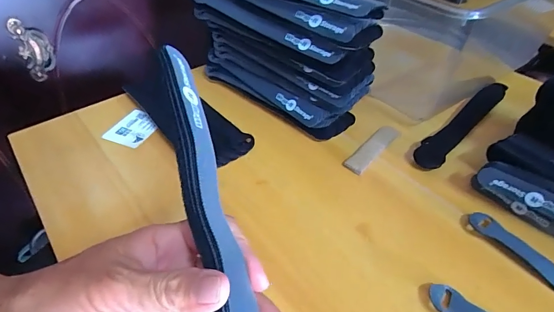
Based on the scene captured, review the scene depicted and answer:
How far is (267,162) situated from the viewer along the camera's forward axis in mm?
370

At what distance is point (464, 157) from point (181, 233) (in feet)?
1.031

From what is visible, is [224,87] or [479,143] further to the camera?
[224,87]

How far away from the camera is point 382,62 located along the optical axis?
530 mm

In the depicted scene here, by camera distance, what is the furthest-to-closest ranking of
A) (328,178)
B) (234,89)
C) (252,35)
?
(234,89)
(252,35)
(328,178)

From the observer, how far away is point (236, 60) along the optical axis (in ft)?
1.471

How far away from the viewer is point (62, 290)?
168mm

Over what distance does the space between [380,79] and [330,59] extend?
0.623 ft

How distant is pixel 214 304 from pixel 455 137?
34.4 cm

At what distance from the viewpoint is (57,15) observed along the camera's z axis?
0.498m

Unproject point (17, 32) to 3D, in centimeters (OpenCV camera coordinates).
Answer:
(-34.5, -16.4, 46.7)

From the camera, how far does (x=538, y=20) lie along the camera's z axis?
0.711 m

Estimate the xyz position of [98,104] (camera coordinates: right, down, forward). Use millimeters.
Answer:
(-230, -66, 451)

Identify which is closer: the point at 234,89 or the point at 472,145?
the point at 472,145

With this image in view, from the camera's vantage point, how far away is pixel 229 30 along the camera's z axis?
0.414 meters

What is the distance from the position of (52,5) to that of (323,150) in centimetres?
42.5

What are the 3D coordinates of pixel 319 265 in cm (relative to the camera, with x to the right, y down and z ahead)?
(3.4, 8.9, 28.6)

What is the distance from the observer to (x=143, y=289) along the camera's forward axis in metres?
0.165

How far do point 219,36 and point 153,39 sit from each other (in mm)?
202

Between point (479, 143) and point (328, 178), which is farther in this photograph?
point (479, 143)

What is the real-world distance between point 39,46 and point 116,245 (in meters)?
0.439

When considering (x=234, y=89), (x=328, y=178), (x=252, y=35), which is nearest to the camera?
(x=328, y=178)

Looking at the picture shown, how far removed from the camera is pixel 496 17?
713 millimetres
